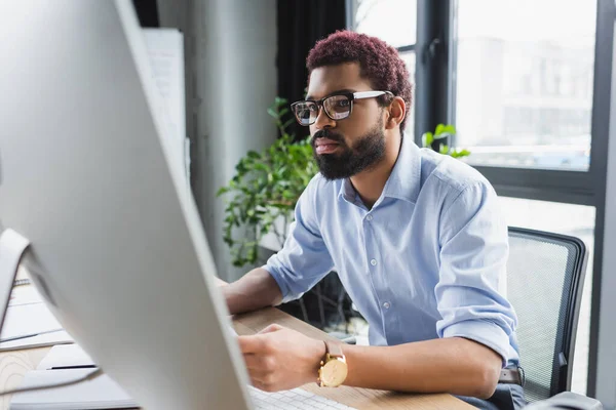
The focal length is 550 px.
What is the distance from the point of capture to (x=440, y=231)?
3.55 ft

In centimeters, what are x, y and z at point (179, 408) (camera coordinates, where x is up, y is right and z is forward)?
(-15, -10, 42)

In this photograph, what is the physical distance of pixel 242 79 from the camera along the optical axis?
12.5ft

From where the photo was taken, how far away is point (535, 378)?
3.84 feet

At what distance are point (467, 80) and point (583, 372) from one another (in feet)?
4.58

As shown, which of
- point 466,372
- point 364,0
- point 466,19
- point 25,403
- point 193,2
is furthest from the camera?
point 193,2

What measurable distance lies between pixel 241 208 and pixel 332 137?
1849 millimetres

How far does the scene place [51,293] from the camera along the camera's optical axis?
57 cm

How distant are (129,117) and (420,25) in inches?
105

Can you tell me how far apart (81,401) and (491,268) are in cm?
68

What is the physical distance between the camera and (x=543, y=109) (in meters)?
2.28

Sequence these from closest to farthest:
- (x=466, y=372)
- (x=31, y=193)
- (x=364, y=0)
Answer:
(x=31, y=193) < (x=466, y=372) < (x=364, y=0)

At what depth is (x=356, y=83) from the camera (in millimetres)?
1235

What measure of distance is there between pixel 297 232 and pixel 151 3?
2.98m

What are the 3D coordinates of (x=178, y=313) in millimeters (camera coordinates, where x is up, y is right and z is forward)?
(-66, -79, 334)

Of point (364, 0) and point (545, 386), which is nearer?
point (545, 386)

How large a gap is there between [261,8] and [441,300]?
3240mm

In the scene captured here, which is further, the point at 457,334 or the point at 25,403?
the point at 457,334

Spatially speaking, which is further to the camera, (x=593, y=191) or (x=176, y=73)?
(x=176, y=73)

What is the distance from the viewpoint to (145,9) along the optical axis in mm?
3773

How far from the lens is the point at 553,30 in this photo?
2.21m

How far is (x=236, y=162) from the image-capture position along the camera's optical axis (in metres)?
3.81

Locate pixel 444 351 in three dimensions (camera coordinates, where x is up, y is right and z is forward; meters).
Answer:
(-0.23, 0.21, 0.85)
